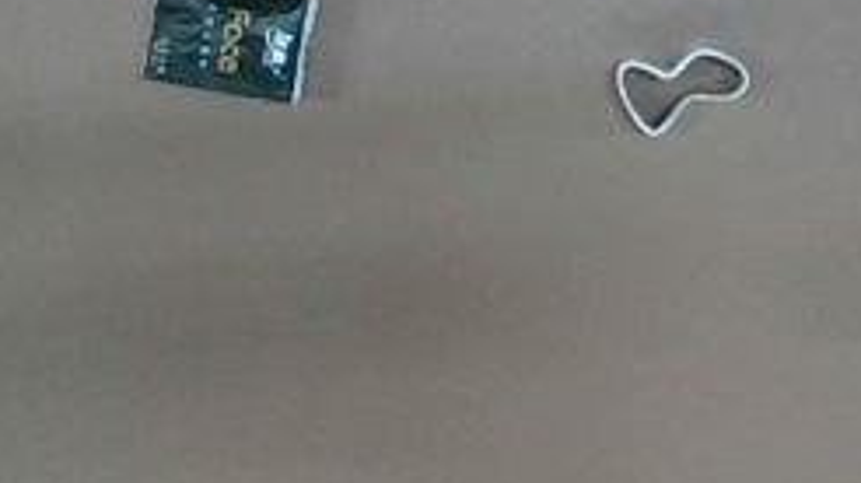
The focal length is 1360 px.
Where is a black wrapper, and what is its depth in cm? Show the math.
Pixel: (229, 40)
Opposite edges: (152, 22), (307, 50)
Size in pixels = √((307 - 152)² + (50 - 22)²) = 158 px
True size ≈ 7.6 cm
Distance from the camera = focal length · true size / size in pixels = 1360 · 7.6 / 158 = 65.4 cm
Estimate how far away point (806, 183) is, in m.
0.667
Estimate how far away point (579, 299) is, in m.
0.677
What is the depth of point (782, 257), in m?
0.673
